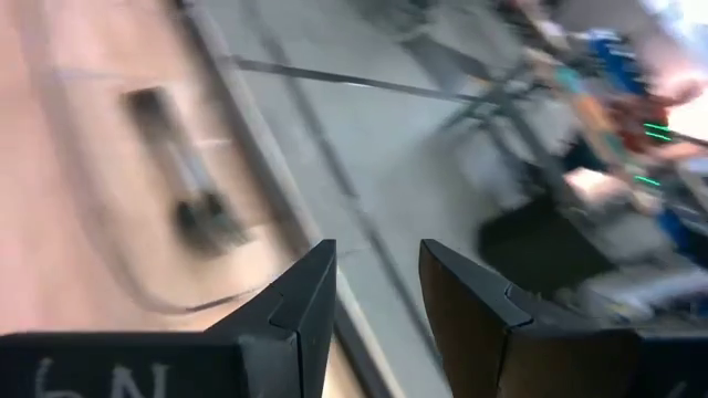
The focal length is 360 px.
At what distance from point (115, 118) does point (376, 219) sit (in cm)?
156.5

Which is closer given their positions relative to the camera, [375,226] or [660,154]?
[375,226]

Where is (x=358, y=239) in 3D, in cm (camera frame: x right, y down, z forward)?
(3.2, 20.7, 167.5)

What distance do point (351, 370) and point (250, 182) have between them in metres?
0.200

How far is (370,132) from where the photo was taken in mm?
2175

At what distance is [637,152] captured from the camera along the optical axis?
103.54 inches

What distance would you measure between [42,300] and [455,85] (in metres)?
3.619

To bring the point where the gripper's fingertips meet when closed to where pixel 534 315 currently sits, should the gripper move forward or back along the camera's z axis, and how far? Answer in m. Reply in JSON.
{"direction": "back", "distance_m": 0.048}

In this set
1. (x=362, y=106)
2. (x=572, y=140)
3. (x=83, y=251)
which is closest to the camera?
(x=83, y=251)

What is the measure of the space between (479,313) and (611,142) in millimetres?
2764

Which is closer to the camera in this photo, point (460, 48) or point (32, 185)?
point (32, 185)

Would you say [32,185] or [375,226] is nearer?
[32,185]

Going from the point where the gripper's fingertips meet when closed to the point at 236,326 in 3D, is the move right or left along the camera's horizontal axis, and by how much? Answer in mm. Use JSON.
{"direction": "left", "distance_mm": 30}

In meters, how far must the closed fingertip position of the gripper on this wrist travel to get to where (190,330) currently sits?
0.213

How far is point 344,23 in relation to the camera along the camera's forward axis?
105.16 inches

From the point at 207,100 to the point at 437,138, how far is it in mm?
2465

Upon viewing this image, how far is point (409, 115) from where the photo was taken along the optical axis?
8.534ft

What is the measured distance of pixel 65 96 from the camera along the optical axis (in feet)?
0.936

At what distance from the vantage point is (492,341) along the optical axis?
6.3 cm

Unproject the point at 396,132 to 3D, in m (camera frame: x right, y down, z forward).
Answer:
(0.292, -0.412, 2.364)

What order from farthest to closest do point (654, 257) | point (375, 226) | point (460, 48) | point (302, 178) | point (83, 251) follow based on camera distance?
point (460, 48)
point (654, 257)
point (375, 226)
point (302, 178)
point (83, 251)

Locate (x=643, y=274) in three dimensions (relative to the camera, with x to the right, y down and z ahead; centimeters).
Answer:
(232.5, 63.9, 283.5)

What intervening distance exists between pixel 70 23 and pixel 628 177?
8.461 feet

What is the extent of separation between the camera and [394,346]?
1494mm

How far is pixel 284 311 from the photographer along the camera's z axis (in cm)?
6.5

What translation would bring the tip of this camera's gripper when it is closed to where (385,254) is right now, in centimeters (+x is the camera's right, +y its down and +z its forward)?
(15.1, 27.1, 162.7)

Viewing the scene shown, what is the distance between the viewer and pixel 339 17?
265.7 centimetres
